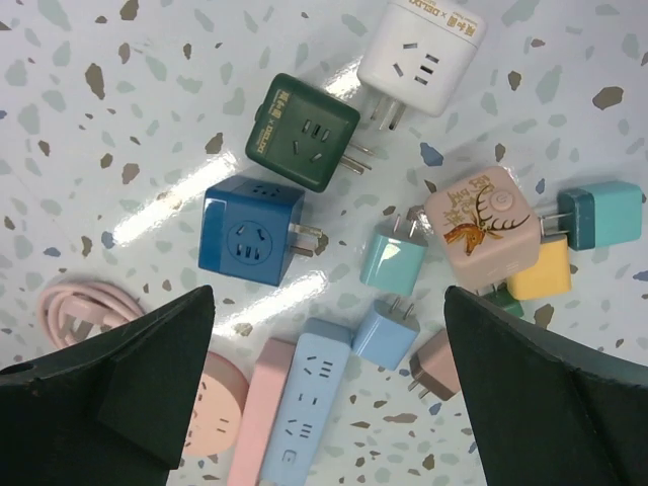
Is the spot at pixel (81, 414) located more distant from the camera compared to the spot at pixel (144, 456)?
(A) Yes
(B) No
(B) No
How far does the camera sit from the spot at pixel (443, 351)?
(A) 8.6in
(B) 12.6in
(B) 12.6in
Check whether the distance from the camera to the spot at pixel (330, 49) exceeds 4in.
(A) No
(B) Yes
(B) Yes
Give me the depth of the spot at pixel (242, 66).
(A) 7.5in
(B) 11.2in
(C) 5.0in
(D) 16.9in
(B) 11.2in
Give the 3D distance separating the spot at pixel (81, 414) and the spot at pixel (404, 167).
(A) 2.1in
(B) 3.6in
(C) 6.1in
(D) 10.4in
(D) 10.4in
